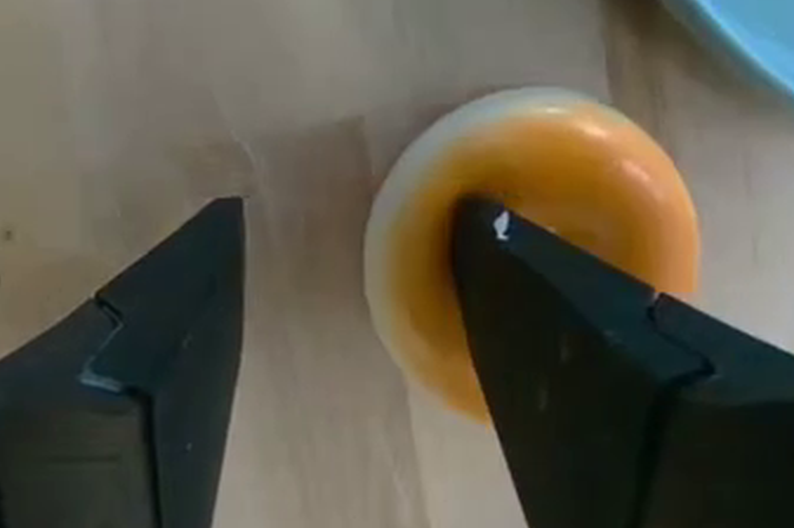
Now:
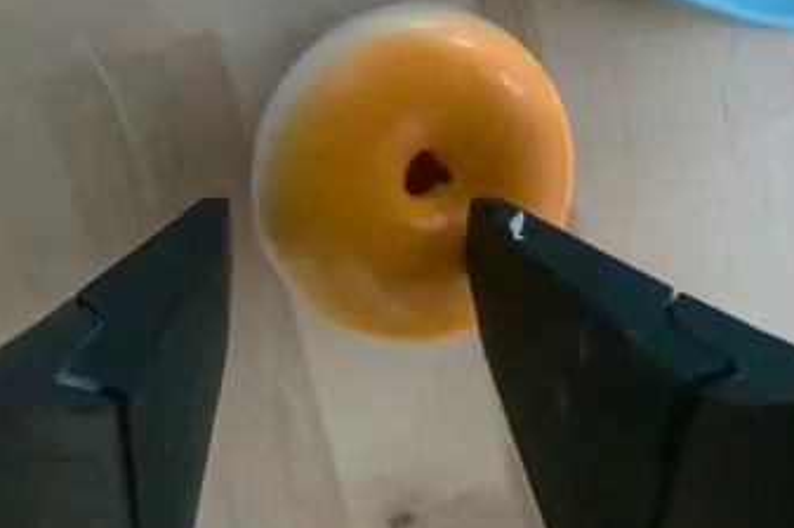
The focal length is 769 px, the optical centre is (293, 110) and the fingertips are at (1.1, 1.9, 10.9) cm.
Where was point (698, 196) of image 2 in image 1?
out of view
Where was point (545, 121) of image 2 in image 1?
[667, 208]
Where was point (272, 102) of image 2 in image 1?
[392, 171]
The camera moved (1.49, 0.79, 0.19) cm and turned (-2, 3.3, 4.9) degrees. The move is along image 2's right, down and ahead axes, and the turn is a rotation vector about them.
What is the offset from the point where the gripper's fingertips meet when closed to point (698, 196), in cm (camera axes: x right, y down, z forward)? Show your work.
Same point in image 1: out of view, so can't triangulate
Depth by eye ≈ 14.4 cm
Right of the camera = (x − centre x) × depth ÷ focal length = (698 − 293) × 14.4 ÷ 769 = 7.6 cm
Down from the camera = (y − centre y) × depth ÷ focal length = (196 − 110) × 14.4 ÷ 769 = 1.6 cm
From the fingertips = (right, down, depth) − fingertips = (7.6, 1.6, 14.4) − (1.1, 1.9, 10.9) = (6.5, -0.3, 3.5) cm
Between the fingers? no
